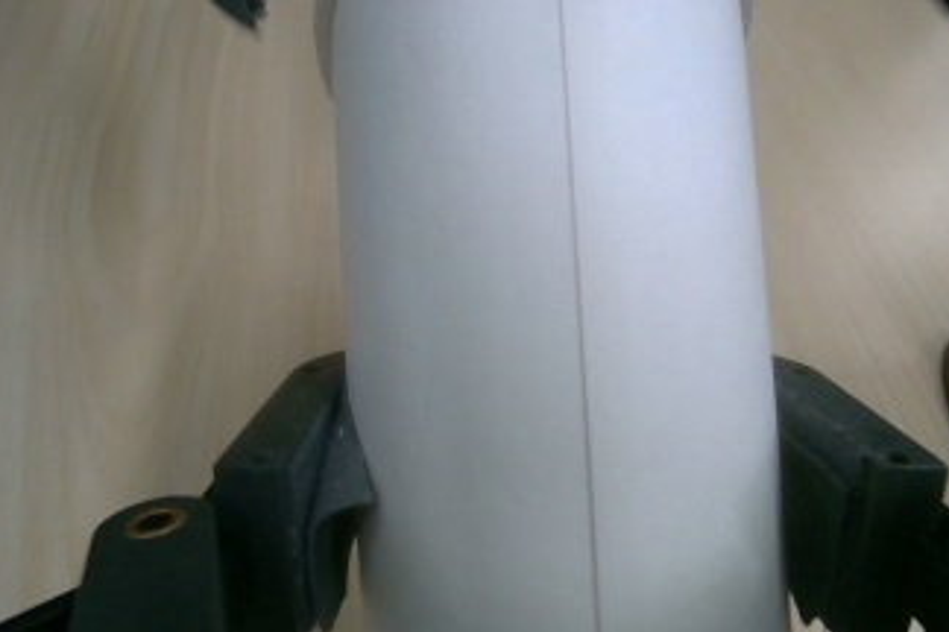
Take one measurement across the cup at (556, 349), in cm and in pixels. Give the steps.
Actual span ≈ 5.2 cm
Edge pixels: (347, 364), (767, 335)
Span in pixels = √((767 - 347)² + (364 - 335)²) = 421 px
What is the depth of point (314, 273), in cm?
17.4
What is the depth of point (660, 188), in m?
0.07
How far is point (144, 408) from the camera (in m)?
0.14
